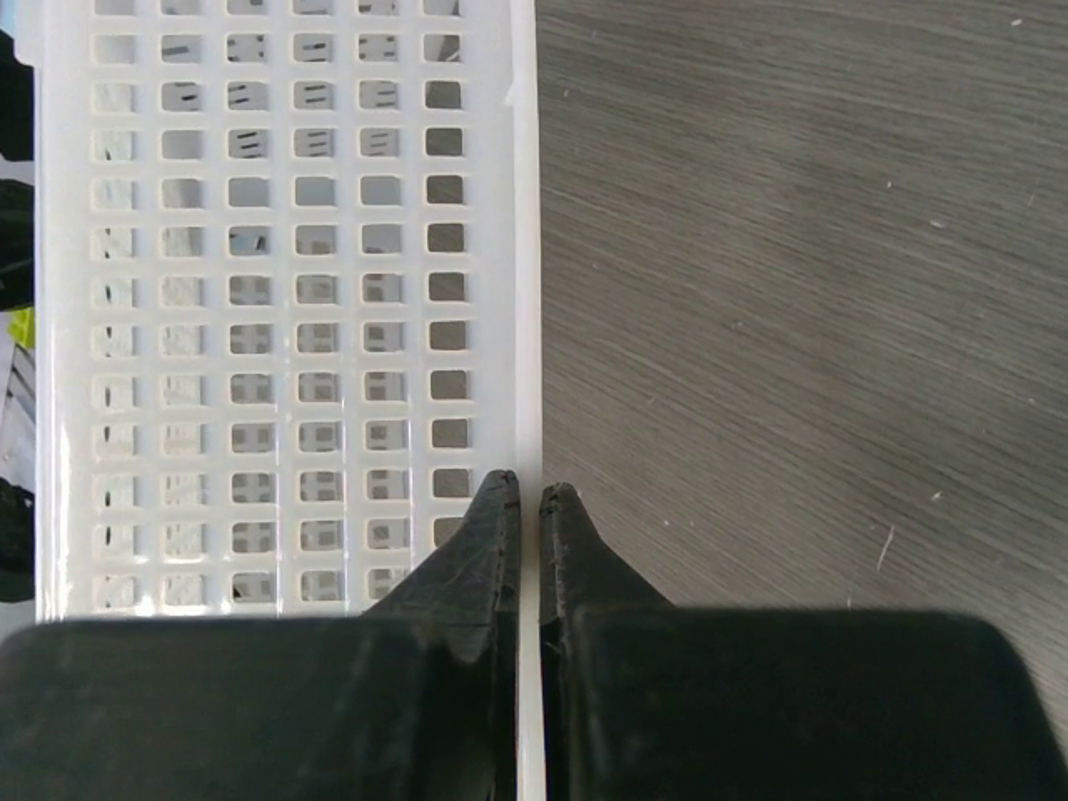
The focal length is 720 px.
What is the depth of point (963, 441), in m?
0.236
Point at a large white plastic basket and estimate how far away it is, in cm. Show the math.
Pixel: (289, 141)
Opposite edges: (38, 310), (535, 299)
Span in pixels = √((535 - 38)² + (310 - 299)²) = 497 px
Real span ≈ 10.8 cm
Distance from the camera = focal length × real span / span in pixels = 720 × 10.8 / 497 = 15.6 cm
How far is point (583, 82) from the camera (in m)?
0.324
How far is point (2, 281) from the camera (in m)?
0.291
